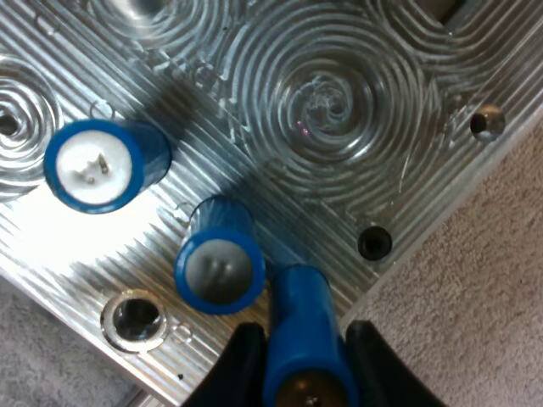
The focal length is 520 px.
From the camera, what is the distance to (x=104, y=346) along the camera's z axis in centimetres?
14.6

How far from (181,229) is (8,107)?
54 mm

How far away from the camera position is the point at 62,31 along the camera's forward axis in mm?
132

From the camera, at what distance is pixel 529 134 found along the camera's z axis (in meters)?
0.210

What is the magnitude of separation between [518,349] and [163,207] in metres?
0.175

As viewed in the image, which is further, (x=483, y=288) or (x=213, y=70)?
(x=483, y=288)

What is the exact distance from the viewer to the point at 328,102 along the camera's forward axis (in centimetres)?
14.3

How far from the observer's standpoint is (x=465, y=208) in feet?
0.695

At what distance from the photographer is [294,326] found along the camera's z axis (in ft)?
0.338

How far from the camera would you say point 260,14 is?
13.6 cm

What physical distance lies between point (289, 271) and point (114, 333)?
52 mm

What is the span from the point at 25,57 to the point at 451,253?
170mm

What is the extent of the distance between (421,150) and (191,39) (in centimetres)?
7.0

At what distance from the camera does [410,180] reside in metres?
0.150

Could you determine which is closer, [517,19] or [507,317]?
[517,19]

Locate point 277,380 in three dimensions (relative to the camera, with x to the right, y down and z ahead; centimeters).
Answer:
(0.0, 2.9, 8.8)

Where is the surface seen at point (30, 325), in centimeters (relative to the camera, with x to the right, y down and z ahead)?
(-9.5, 4.4, 20.0)

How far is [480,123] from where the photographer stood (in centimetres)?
14.9

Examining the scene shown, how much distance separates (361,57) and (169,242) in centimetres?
7.4

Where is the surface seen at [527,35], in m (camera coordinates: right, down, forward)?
(0.070, -0.049, 0.145)

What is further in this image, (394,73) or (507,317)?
(507,317)
